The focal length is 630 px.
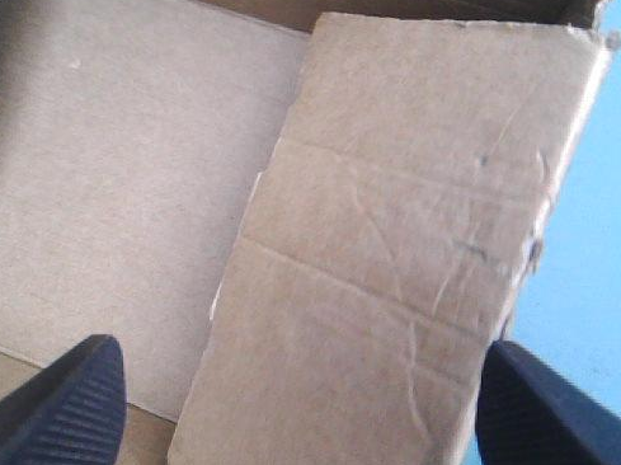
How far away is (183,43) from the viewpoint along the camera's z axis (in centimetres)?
28.3

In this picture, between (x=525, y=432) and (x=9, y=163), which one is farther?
(x=9, y=163)

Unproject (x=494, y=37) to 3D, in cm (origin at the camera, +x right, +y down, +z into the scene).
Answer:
(4.5, -4.8, 15.4)

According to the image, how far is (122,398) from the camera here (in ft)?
0.402

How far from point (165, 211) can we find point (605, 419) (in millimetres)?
216

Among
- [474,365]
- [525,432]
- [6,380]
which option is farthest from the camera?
[6,380]

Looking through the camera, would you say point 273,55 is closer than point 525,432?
No

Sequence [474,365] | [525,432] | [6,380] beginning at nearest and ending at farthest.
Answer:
[525,432] < [474,365] < [6,380]

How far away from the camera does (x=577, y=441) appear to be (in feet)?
0.284

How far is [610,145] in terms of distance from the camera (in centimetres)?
27.5

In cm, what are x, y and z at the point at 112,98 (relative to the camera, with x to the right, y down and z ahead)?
(-9.1, -6.1, 28.4)

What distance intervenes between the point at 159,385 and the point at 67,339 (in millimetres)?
46

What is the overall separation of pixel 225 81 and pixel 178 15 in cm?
3.9

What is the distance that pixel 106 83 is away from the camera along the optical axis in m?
0.285

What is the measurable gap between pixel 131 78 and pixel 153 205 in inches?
2.36

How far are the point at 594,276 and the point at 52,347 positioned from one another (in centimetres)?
23.5

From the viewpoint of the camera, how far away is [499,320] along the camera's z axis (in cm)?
14.0

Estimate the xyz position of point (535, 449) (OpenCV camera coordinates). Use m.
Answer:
(0.034, 0.033, 0.099)

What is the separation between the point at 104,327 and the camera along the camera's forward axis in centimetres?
27.4

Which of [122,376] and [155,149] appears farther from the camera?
[155,149]

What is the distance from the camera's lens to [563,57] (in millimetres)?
142

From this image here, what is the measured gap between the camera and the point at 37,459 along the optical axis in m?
0.086

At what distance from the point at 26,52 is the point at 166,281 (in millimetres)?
127
